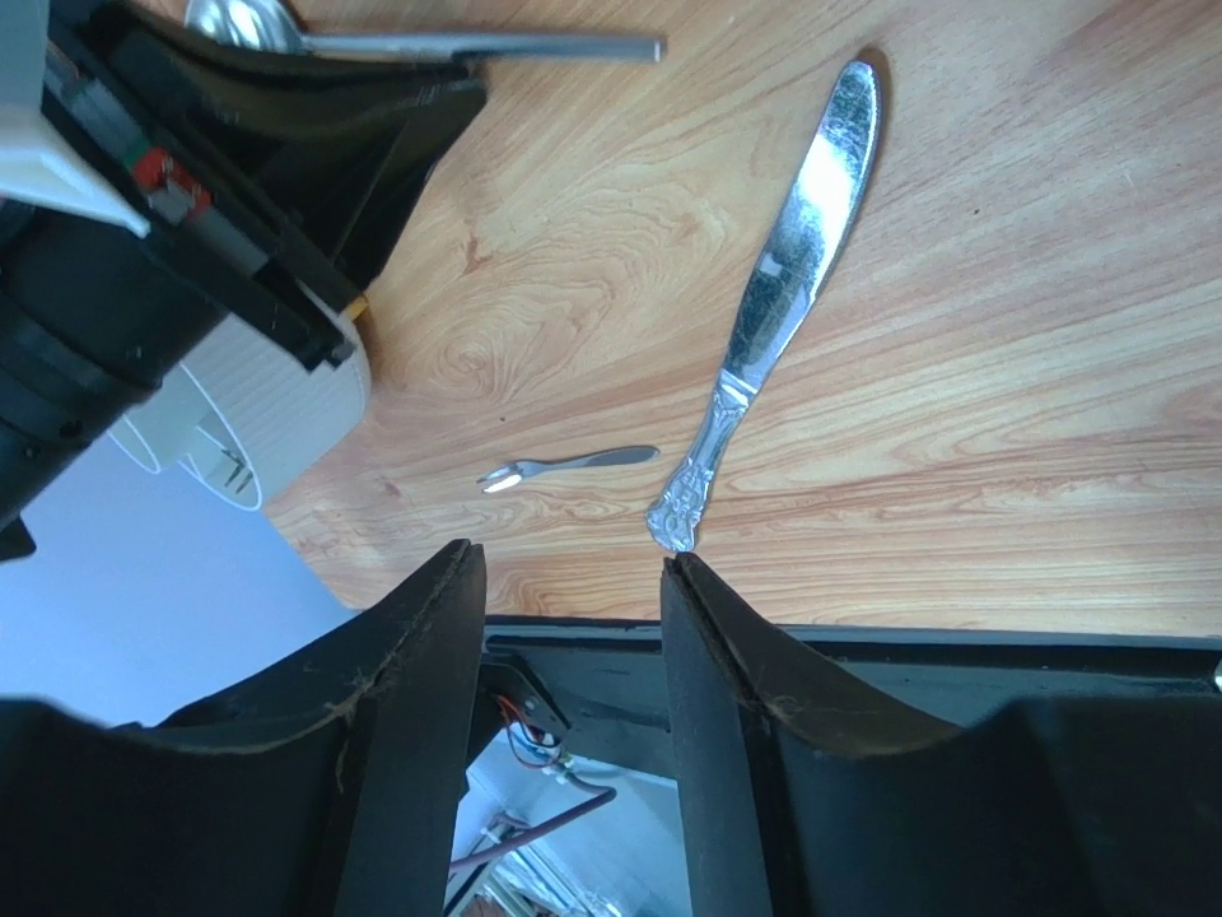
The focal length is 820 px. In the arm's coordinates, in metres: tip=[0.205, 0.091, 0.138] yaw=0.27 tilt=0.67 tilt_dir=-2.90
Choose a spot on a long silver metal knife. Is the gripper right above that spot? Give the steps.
Long silver metal knife: pixel (822, 201)
Going straight down, the gripper lands at: (873, 227)
Error right in the image ~ -0.013 m
Error up in the image ~ 0.004 m
Image right, in the arm's axes = (cos(yaw), sin(yaw)) = (cos(0.27), sin(0.27)) = (0.964, 0.267)
Image up, in the arm's axes = (-sin(yaw), cos(yaw)) = (-0.267, 0.964)
Move = error right * image right + error up * image up = -0.013 * (0.964, 0.267) + 0.004 * (-0.267, 0.964) = (-0.014, 0.000) m
Goal = tip + move = (0.205, 0.091) + (-0.014, 0.000) = (0.191, 0.091) m
Length of the move = sqrt((-0.014)**2 + 0.000**2) = 0.014 m
Lined up (within 0.02 m)? 0.014 < 0.02, so yes
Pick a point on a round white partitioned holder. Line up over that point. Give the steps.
Round white partitioned holder: pixel (246, 415)
Going straight down, the gripper lands at: (873, 227)
Error right in the image ~ -0.218 m
Error up in the image ~ -0.139 m
Image right, in the arm's axes = (cos(yaw), sin(yaw)) = (cos(0.27), sin(0.27)) = (0.964, 0.267)
Image up, in the arm's axes = (-sin(yaw), cos(yaw)) = (-0.267, 0.964)
Move = error right * image right + error up * image up = -0.218 * (0.964, 0.267) + (-0.139) * (-0.267, 0.964) = (-0.173, -0.192) m
Goal = tip + move = (0.205, 0.091) + (-0.173, -0.192) = (0.032, -0.101) m
Length of the move = sqrt((-0.173)**2 + (-0.192)**2) = 0.258 m
Lined up before moving (within 0.02 m)? 0.258 >= 0.02, so no
